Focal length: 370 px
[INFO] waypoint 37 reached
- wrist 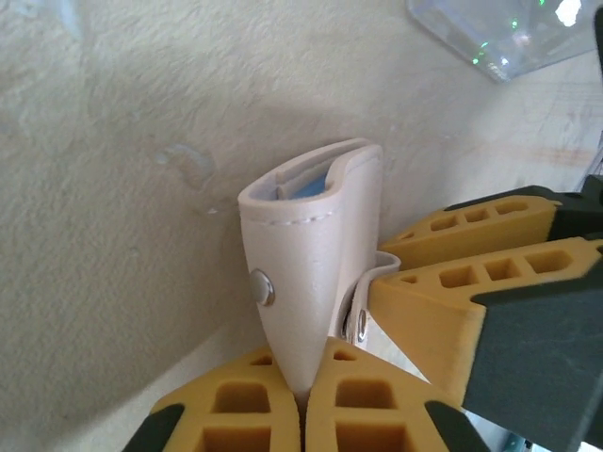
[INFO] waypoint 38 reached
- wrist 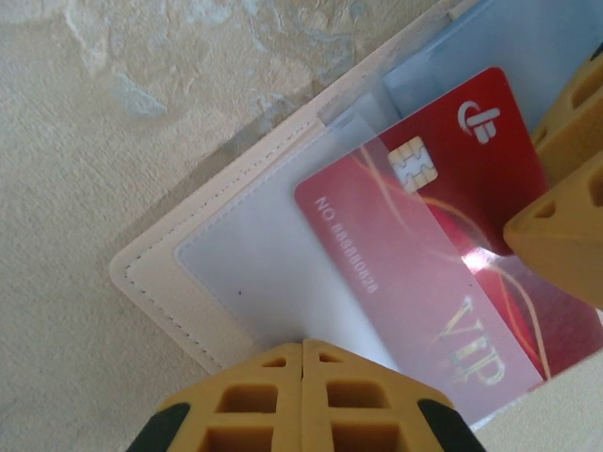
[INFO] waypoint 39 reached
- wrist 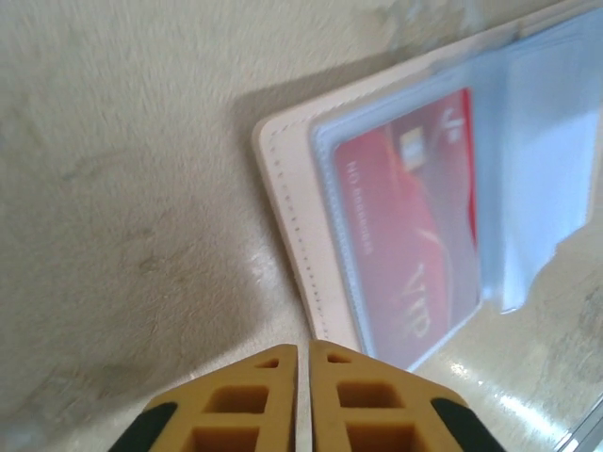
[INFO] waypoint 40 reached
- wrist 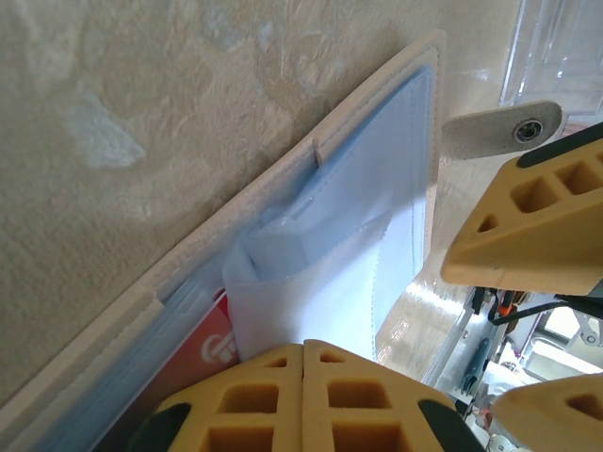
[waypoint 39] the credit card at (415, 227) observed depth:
113 millimetres.
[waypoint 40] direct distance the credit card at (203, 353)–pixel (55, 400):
25 millimetres.
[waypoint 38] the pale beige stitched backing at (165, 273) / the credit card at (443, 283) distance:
67 millimetres.
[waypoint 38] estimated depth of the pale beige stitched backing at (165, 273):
85 millimetres.
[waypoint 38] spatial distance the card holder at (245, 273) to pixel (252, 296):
6 millimetres.
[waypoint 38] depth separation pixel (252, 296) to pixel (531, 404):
37 millimetres.
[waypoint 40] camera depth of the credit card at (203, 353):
73 millimetres.
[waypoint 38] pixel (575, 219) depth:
64 millimetres.
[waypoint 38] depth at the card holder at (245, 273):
91 millimetres.
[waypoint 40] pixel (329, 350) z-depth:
84 millimetres.
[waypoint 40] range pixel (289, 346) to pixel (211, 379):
20 millimetres.
